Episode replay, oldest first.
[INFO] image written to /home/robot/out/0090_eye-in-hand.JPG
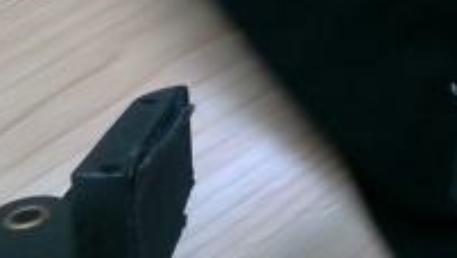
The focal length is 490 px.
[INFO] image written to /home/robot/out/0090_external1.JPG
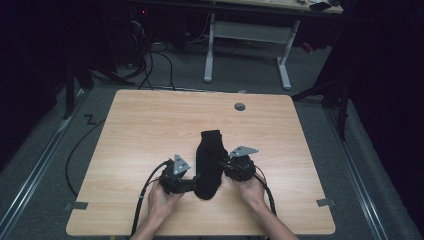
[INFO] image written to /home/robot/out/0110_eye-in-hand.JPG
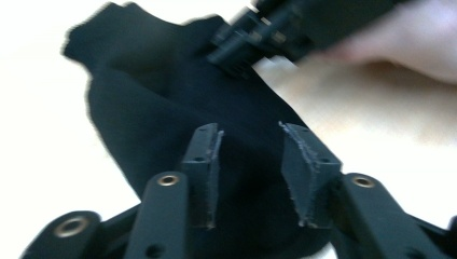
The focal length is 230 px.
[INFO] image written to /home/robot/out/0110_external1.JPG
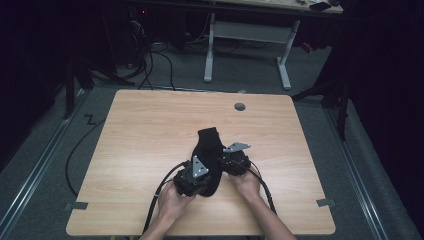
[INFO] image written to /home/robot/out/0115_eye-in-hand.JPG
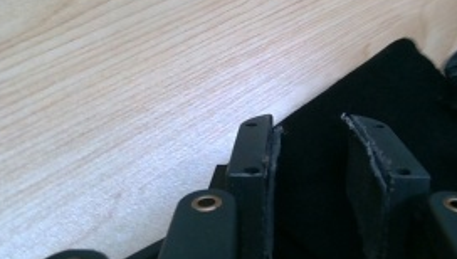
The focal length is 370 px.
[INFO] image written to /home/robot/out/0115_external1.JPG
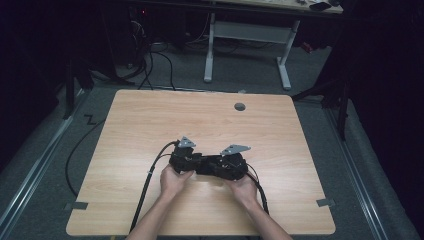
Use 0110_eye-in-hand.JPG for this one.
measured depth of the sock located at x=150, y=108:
0.157 m
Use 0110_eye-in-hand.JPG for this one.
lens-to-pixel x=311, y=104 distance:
0.171 m
